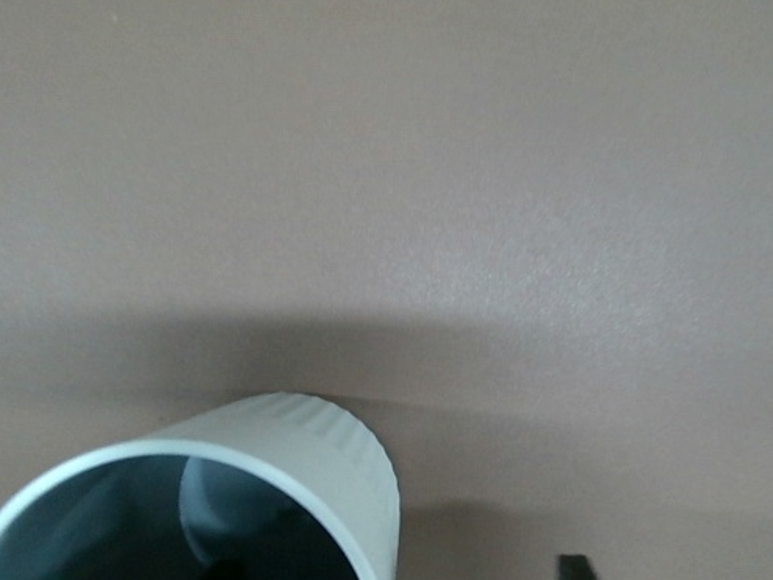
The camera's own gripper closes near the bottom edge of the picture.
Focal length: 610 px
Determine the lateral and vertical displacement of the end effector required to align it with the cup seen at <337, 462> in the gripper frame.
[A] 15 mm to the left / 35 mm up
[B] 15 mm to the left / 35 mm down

[A]

